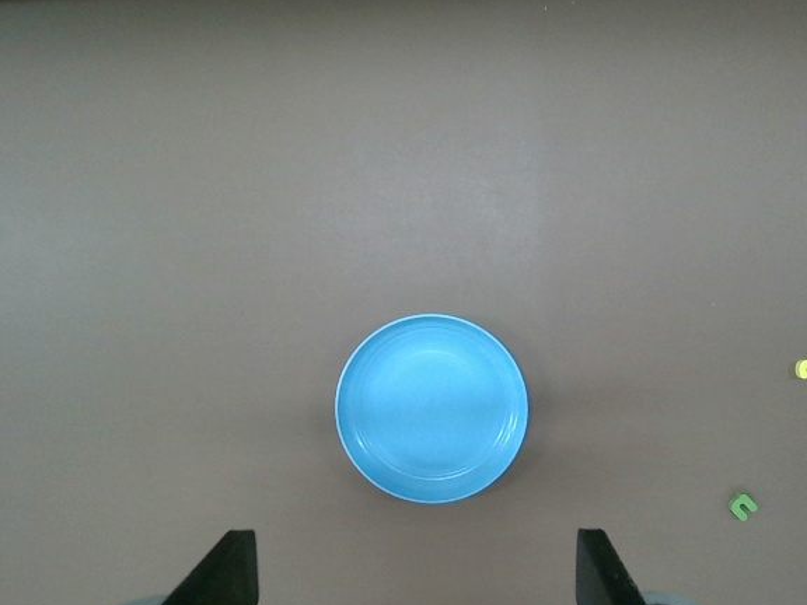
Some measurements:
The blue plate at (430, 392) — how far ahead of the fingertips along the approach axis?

Roughly 408 millimeters

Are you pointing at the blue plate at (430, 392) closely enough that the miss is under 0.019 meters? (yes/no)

No

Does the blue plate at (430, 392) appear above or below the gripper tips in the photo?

Above

